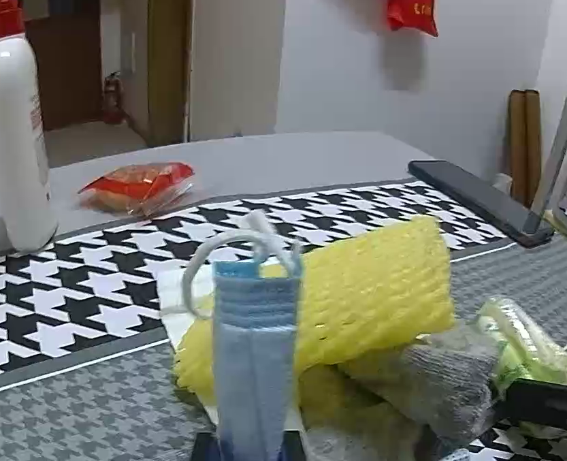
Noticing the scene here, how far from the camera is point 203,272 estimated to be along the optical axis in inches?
9.47

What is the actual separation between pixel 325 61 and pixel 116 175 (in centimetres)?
117.9

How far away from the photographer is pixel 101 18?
119.64 inches

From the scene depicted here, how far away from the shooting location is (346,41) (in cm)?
133.0

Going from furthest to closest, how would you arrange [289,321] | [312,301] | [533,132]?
[533,132] → [312,301] → [289,321]

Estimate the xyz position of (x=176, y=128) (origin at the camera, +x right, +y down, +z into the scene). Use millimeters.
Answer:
(-686, -705, 2692)

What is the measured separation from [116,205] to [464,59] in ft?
5.84

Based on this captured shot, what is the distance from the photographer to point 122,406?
15.4 cm

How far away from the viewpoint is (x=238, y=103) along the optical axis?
156.4 centimetres

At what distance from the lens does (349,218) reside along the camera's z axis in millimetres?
329

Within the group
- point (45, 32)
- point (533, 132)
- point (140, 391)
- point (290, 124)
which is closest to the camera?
point (140, 391)

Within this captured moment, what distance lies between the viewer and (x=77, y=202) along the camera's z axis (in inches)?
12.40

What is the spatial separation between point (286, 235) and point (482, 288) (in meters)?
0.14

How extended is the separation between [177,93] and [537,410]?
2.74 metres

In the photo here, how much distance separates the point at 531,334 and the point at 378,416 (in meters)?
0.11

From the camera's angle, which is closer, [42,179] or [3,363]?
[3,363]

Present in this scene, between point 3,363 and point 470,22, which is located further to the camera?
point 470,22

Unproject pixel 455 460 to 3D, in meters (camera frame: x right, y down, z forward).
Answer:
(0.068, 0.083, 0.133)

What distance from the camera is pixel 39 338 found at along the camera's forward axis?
18.2cm

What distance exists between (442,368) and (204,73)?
6.222 feet

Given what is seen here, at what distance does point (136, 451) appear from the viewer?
136mm

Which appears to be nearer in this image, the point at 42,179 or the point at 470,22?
the point at 42,179

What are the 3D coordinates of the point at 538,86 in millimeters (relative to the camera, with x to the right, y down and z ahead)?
(1430, -911, 1973)
